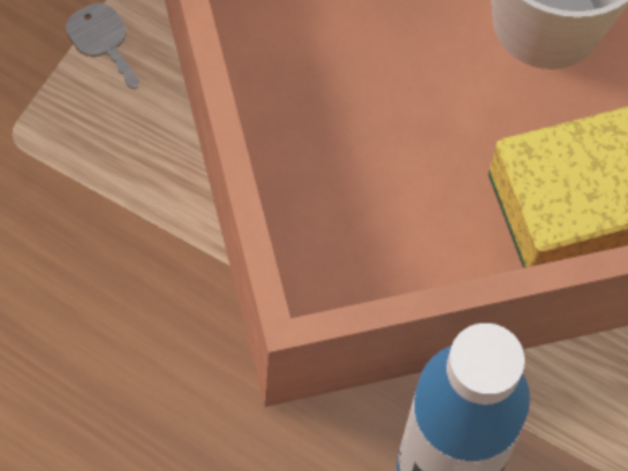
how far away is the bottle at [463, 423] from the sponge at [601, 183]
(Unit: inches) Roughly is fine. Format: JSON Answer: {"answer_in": 7}
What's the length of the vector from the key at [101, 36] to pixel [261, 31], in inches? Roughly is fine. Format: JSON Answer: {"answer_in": 3}
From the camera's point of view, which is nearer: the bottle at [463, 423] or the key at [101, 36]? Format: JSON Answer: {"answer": "bottle"}
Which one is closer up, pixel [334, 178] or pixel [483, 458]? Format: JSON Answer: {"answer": "pixel [483, 458]"}
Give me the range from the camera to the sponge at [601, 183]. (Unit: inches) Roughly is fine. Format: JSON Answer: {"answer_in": 37}
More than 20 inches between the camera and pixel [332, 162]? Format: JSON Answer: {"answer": true}
